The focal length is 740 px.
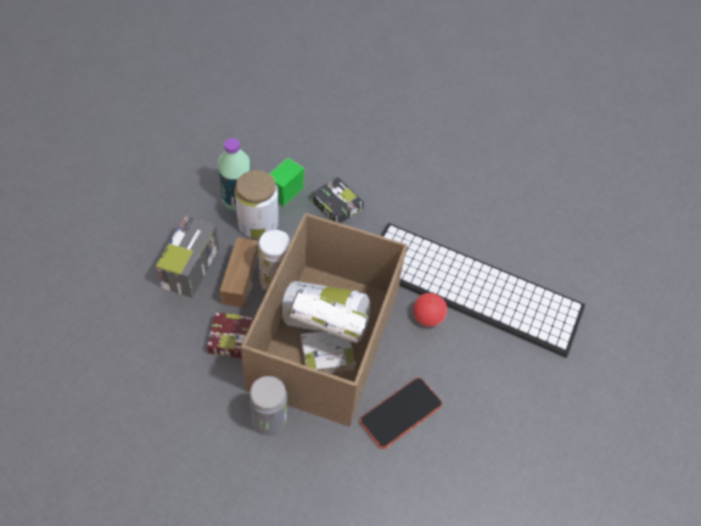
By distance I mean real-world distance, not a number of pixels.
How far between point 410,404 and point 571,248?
517 mm

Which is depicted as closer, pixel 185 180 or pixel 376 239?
pixel 376 239

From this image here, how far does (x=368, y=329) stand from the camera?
1444mm

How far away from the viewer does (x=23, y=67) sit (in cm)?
179.6

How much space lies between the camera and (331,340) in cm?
139.5

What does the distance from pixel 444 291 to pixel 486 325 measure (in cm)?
10.5

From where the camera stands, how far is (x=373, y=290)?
1495 mm

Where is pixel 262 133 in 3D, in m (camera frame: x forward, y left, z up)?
(1.723, 0.205, 0.301)

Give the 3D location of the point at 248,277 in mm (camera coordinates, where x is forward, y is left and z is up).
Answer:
(1451, 199, -27)

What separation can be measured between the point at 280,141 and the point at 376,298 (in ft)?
1.540

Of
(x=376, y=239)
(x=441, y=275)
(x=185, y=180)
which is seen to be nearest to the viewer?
(x=376, y=239)

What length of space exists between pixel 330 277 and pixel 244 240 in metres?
0.189

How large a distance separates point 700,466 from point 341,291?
2.325 feet

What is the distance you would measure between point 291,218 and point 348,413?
1.579 feet

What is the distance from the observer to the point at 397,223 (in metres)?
1.599

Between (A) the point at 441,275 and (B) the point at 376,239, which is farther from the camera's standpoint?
(A) the point at 441,275

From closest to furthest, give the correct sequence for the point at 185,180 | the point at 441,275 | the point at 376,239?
the point at 376,239 → the point at 441,275 → the point at 185,180

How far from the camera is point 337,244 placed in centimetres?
142.0

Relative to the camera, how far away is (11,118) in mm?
1698

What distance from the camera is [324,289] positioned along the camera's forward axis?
137.3cm

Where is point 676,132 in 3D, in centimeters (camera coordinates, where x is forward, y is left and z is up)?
(181.3, -78.9, 31.7)

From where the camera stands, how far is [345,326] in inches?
50.33
